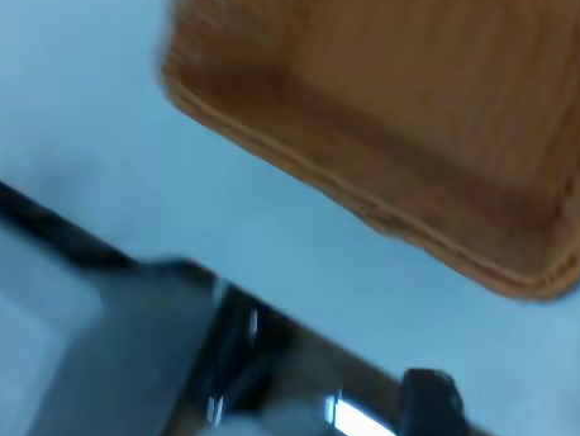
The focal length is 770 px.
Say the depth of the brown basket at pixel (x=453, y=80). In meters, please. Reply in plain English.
It's 0.572 meters away.
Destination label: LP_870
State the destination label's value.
LP_870
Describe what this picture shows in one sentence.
A blurry view of a brown, rounded-corner container on a pale bluish surface, with dark, grey and shiny shapes along the lower left and bottom.
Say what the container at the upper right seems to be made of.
It seems to be made of wicker or a similar woven material.
